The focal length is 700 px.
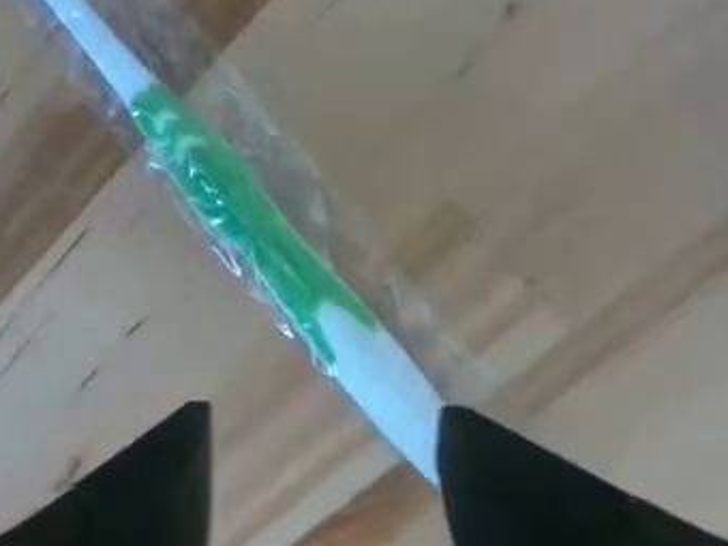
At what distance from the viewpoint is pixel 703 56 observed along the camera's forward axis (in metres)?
0.131

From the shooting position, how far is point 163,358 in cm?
14.1

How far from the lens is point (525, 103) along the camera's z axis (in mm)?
130

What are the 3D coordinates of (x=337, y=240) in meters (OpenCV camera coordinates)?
(-0.006, -0.006, 0.136)

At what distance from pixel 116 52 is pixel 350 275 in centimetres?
5.9

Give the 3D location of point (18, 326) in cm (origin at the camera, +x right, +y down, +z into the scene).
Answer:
(-7.1, 1.1, 13.4)

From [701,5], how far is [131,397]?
0.419 ft

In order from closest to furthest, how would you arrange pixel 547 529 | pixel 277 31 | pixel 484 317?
1. pixel 547 529
2. pixel 277 31
3. pixel 484 317

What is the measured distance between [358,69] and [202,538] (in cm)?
8.2

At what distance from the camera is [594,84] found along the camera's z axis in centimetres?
13.1

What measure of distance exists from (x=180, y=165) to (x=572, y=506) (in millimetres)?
84

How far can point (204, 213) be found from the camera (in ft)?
0.413

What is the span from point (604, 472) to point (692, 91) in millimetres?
83

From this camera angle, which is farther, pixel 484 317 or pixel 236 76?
pixel 484 317

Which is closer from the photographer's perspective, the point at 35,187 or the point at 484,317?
the point at 35,187

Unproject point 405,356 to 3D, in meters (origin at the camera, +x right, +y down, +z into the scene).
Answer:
(0.008, 0.017, 0.143)

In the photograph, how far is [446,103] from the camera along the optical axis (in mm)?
129

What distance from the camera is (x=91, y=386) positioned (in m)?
0.141

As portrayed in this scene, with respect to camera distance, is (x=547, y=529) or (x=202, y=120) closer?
(x=547, y=529)

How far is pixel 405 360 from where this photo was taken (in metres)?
0.142

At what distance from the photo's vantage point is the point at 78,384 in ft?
0.461

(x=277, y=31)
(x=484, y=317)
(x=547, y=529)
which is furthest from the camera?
(x=484, y=317)

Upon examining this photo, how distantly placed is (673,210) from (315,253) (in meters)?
0.068
